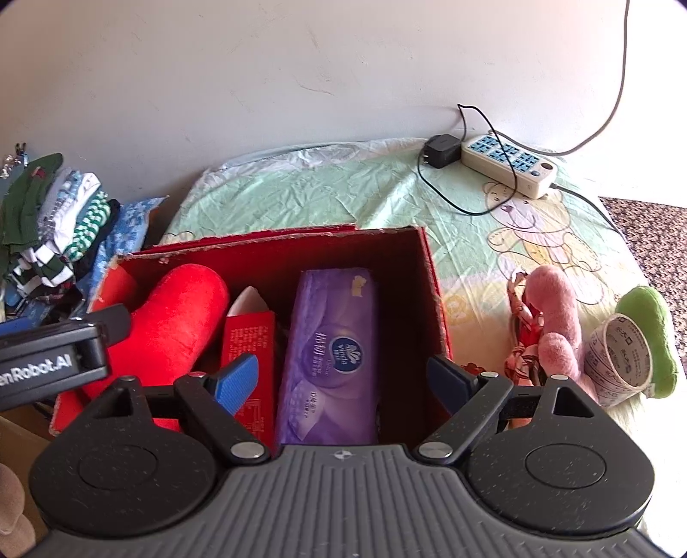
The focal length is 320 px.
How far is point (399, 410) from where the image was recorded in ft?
0.84

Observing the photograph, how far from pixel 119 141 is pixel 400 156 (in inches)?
23.63

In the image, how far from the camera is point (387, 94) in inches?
19.28

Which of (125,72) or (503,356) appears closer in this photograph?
(503,356)

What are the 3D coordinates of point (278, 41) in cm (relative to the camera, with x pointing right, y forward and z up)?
(-10.9, 41.4, 39.0)

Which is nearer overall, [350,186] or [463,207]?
[463,207]

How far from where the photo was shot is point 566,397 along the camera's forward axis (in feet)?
0.23

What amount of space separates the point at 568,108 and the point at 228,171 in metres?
0.69

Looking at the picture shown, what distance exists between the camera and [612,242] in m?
0.35

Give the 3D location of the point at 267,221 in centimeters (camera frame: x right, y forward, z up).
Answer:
(-11.1, 45.0, 8.2)

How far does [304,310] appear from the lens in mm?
227

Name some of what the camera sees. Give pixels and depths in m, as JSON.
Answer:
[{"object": "red box", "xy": [434, 279], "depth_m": 0.200}, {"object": "pink toy", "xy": [554, 318], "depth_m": 0.217}]

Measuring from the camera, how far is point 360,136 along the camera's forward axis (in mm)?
554

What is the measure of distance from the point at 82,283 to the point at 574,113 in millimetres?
998

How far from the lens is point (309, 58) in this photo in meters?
0.44

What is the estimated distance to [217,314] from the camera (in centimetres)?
24.6

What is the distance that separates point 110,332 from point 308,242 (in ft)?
0.51

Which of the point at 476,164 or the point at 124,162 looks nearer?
the point at 476,164
